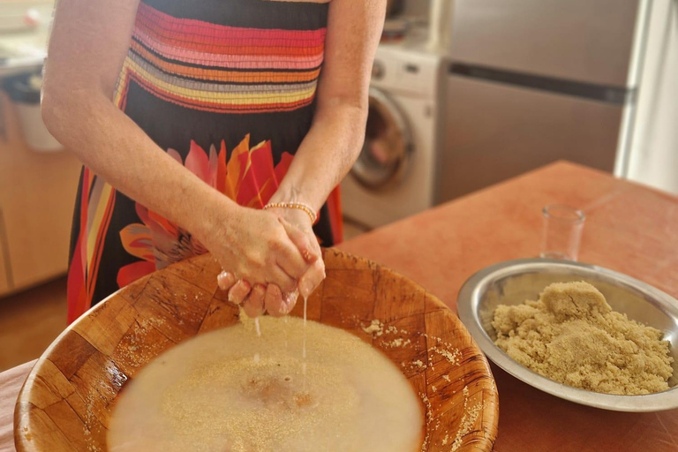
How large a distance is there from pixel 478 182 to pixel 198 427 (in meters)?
2.33

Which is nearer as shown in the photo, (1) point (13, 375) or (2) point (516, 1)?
(1) point (13, 375)

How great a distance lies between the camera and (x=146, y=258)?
3.46ft

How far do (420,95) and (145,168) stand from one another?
7.27 ft

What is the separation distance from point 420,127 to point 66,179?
158 centimetres

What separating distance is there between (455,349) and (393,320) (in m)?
0.13

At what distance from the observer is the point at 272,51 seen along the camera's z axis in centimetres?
98

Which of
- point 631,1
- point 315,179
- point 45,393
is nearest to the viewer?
point 45,393

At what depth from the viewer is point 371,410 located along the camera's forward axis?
2.49ft

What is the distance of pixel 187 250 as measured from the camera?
1026 mm

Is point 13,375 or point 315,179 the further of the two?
point 315,179

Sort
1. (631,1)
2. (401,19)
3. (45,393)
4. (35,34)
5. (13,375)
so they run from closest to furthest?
(45,393)
(13,375)
(631,1)
(35,34)
(401,19)

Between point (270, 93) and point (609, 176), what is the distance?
3.22 ft

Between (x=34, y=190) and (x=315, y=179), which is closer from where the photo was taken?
(x=315, y=179)

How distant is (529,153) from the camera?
8.55 feet

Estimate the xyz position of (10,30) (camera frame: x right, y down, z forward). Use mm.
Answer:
(-1455, -865, 2736)

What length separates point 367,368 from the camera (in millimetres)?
830

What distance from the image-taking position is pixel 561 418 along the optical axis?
76 cm

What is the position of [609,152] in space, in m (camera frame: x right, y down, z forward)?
(1.02, -0.28, 2.34)

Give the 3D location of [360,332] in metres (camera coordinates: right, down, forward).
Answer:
(0.03, 0.15, 0.89)

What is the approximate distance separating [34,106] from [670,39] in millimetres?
2284

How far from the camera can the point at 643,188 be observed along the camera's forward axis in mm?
1489

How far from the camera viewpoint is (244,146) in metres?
1.03
